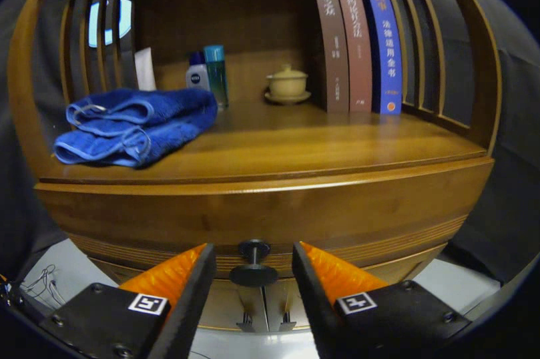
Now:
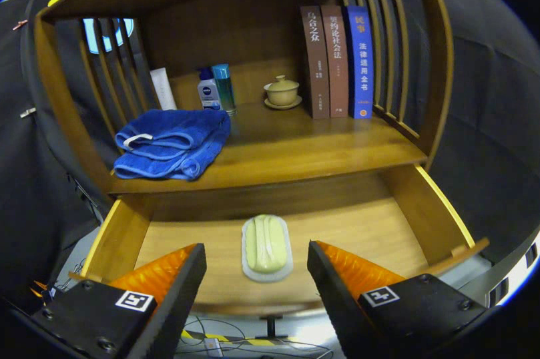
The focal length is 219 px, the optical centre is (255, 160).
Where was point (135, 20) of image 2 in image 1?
[132, 3]
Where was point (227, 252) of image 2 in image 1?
hidden
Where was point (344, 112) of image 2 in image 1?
[366, 105]
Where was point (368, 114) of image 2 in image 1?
[397, 109]
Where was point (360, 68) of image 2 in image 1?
[386, 50]
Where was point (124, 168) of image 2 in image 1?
[63, 146]
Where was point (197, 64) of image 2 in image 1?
[190, 51]
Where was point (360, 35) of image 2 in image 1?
[383, 13]
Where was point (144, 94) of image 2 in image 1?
[123, 77]
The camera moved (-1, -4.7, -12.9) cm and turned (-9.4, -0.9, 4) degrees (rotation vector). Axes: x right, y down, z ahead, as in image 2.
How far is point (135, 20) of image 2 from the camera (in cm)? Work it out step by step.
Match in image 1: (132, 3)
Lens distortion: too large to triangulate
Depth by eye ≈ 37.5 cm
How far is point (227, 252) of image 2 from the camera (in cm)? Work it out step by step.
Match in image 1: hidden, so can't triangulate
Depth by eye ≈ 31.9 cm
